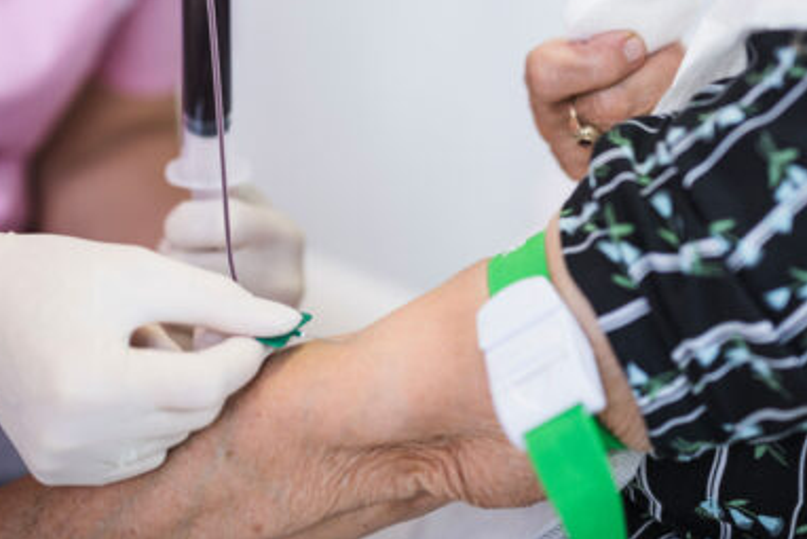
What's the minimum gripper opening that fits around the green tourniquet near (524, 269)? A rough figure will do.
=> 21 mm
